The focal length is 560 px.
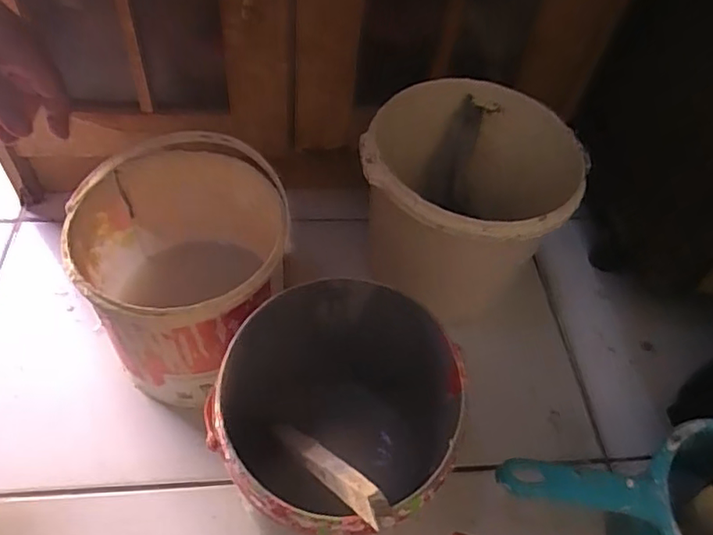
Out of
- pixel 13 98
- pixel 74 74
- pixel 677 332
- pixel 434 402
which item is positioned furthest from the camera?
pixel 677 332

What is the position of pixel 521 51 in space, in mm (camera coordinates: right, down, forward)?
(186, -244, 621)

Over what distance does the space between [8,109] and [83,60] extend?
0.628 ft

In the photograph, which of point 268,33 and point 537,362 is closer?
point 268,33

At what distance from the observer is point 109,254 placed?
1.738ft

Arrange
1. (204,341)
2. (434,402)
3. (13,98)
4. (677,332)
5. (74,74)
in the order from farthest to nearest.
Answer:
1. (677,332)
2. (74,74)
3. (434,402)
4. (204,341)
5. (13,98)

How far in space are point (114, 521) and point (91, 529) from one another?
0.02m

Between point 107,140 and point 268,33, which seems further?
point 107,140

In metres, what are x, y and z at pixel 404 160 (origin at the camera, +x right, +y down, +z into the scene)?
(0.055, -0.122, 0.628)

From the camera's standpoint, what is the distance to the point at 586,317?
685 mm

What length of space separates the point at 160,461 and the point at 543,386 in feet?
1.31

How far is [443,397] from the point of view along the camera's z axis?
0.51 meters

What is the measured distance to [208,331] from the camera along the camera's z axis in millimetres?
449

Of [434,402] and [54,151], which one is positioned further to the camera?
[54,151]

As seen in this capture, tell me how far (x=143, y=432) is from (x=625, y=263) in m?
0.58

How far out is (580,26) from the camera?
59.1 cm

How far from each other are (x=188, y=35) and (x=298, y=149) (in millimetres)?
170

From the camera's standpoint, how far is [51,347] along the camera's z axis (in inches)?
23.21

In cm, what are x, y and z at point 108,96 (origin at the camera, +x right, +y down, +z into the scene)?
(-26.8, -18.5, 59.2)

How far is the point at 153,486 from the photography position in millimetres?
515

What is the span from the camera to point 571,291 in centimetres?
70.9

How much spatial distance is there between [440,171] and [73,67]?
0.41 meters

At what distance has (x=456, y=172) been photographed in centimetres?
64.3
